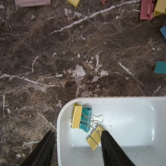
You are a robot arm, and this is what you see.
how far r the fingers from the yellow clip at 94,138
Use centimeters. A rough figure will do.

16 cm

